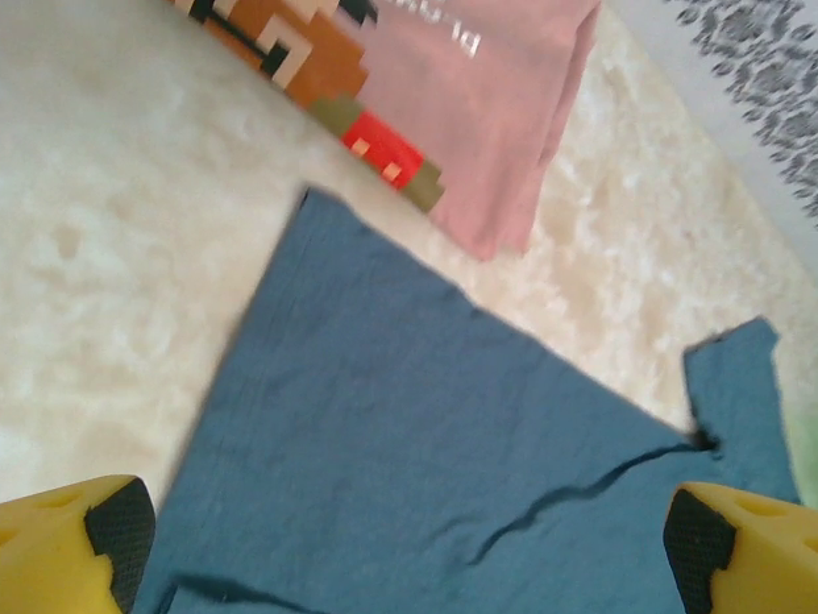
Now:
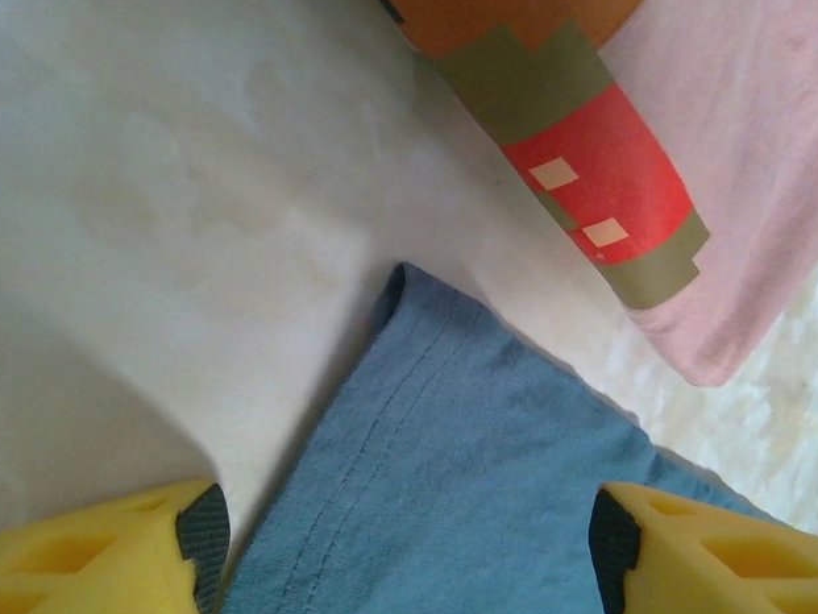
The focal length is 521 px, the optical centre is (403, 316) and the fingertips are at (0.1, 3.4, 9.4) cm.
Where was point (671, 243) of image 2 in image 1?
[421, 172]
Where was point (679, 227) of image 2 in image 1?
[422, 165]
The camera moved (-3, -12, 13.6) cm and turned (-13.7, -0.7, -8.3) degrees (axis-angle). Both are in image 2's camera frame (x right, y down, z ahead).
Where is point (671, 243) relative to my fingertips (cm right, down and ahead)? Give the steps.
Match in image 1: (421, 172)
Lens distortion: small
Without the rotation = (421, 172) rotated by (13.7, 0.7, 8.3) degrees = (462, 31)
Shift in y = 31 - 243 = -212 px
Pixels from centre = 31 - 316 = -285 px
Depth = (focal length * move down - pixels from centre * move ahead) / shift = (521 * (-12) - (-285) * 13.6) / (-212) = (-6252 - (-3876)) / (-212) = -2376 / (-212) = 11.2 cm
Right of the camera = (x - centre x) * depth / focal length = (671 - 403) * 11.2 / 521 = 5.8 cm
Down from the camera = (y - centre y) * depth / focal length = (243 - 316) * 11.2 / 521 = -1.6 cm
From the fingertips = (right, down, depth) - fingertips = (5.8, -1.6, 11.2) - (0.1, 3.4, 9.4) = (5.7, -5.0, 1.8) cm
Between the fingers? no
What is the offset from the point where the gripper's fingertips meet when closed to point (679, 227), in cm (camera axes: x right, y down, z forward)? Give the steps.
Match in image 1: (422, 165)
Lens distortion: small
Without the rotation = (422, 165) rotated by (13.7, 0.7, 8.3) degrees = (464, 23)
Shift in x = 464 - 679 = -215 px
Pixels from centre = 464 - 403 = 61 px
Depth = (focal length * move right - pixels from centre * move ahead) / shift = (521 * (-3) - 61 * 13.6) / (-215) = (-1563 - 829.6) / (-215) = -2392.6 / (-215) = 11.1 cm
Right of the camera = (x - centre x) * depth / focal length = (679 - 403) * 11.1 / 521 = 5.9 cm
Down from the camera = (y - centre y) * depth / focal length = (227 - 316) * 11.1 / 521 = -1.9 cm
From the fingertips = (right, down, depth) - fingertips = (5.9, -1.9, 11.1) - (0.1, 3.4, 9.4) = (5.8, -5.3, 1.7) cm
Between the fingers? no
